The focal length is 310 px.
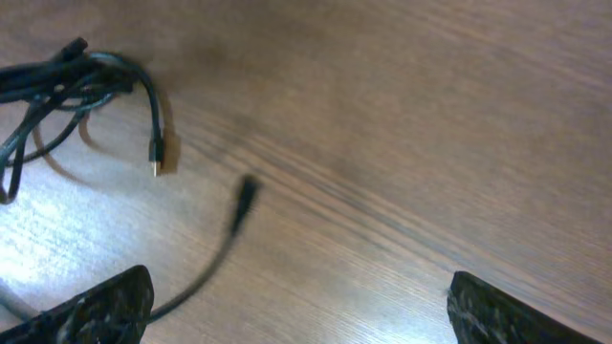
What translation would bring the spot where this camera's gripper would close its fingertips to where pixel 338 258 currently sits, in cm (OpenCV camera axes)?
(2.9, 3.7, 16.0)

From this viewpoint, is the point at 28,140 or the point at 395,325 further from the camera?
the point at 28,140

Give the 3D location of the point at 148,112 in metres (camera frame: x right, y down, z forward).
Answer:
(-0.138, -0.052, 0.275)

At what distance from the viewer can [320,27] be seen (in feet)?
0.853

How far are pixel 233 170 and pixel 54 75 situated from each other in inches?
6.61

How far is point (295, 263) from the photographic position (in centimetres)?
25.8

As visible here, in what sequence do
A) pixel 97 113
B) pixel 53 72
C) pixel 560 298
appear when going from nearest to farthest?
pixel 560 298
pixel 53 72
pixel 97 113

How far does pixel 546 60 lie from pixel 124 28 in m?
0.357

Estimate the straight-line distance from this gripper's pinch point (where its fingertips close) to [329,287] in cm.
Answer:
17.3

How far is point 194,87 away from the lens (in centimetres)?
27.1

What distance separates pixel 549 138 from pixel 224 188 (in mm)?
263

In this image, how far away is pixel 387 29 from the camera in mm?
254

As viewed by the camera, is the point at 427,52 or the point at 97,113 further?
the point at 97,113

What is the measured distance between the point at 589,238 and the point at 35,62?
0.496 meters

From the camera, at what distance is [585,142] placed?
23.5 centimetres

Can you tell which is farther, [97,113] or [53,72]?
[97,113]

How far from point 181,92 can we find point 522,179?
290mm

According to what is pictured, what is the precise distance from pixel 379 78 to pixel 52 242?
0.328 metres

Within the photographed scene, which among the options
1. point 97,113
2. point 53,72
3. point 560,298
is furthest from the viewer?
point 97,113

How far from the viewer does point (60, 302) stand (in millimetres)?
282

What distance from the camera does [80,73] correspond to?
0.266 meters

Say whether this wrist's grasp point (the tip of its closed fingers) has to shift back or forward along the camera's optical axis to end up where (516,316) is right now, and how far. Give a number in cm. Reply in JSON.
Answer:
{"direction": "back", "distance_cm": 2.9}

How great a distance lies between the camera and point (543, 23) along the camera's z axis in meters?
0.241

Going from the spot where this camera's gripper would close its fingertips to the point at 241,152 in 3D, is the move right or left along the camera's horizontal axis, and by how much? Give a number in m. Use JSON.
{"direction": "left", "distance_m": 0.053}

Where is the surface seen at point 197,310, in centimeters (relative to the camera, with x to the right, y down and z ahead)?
(-9.2, 12.1, 26.7)

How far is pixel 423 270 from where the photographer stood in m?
0.247

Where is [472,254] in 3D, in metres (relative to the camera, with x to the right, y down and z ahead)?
(0.134, 0.066, 0.243)
